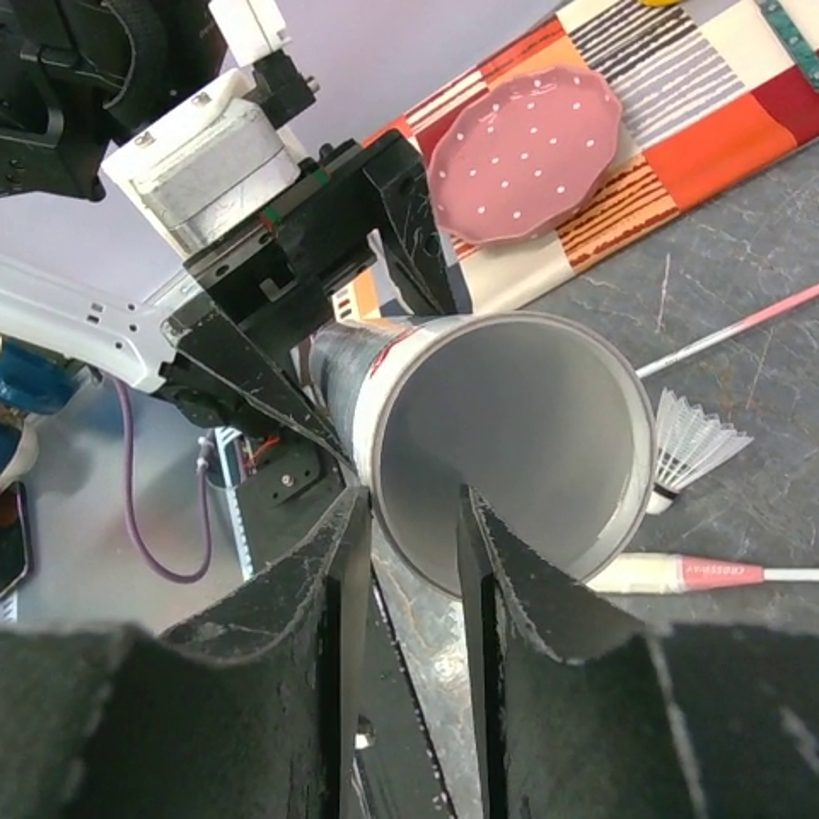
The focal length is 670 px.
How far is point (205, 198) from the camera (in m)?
0.19
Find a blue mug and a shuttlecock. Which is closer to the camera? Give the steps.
Blue mug: pixel (4, 371), depth ≈ 82.1 cm
Shuttlecock: pixel (697, 442), depth ≈ 41.6 cm
Compare the depths: 41.6 < 82.1
Closer to the camera: shuttlecock
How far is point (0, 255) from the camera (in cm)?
48.3
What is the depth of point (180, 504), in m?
0.70
